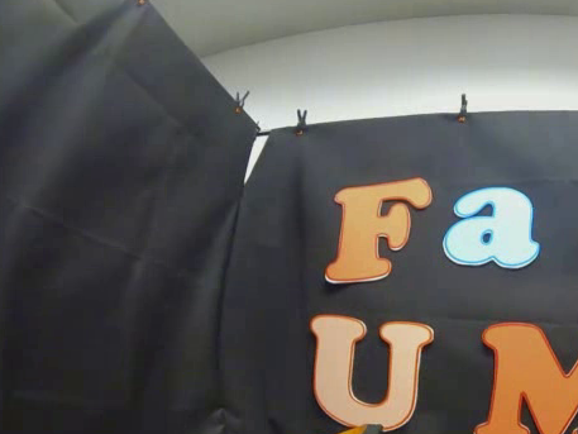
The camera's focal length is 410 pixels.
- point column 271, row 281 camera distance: 116 centimetres
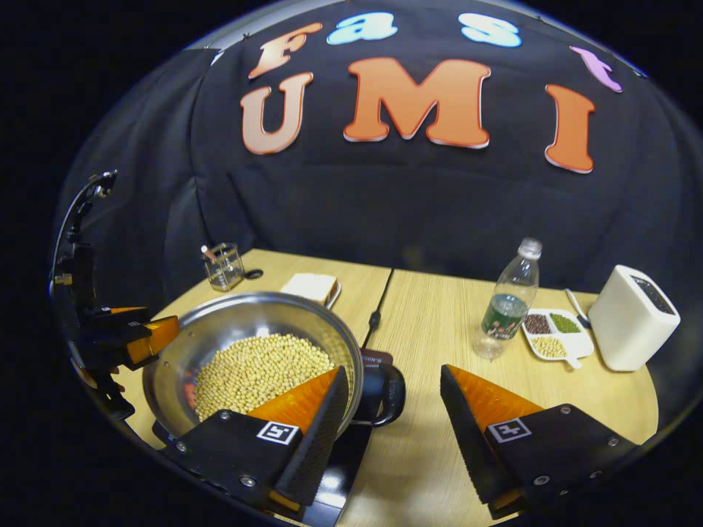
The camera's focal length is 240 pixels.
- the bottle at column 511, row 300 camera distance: 27 centimetres
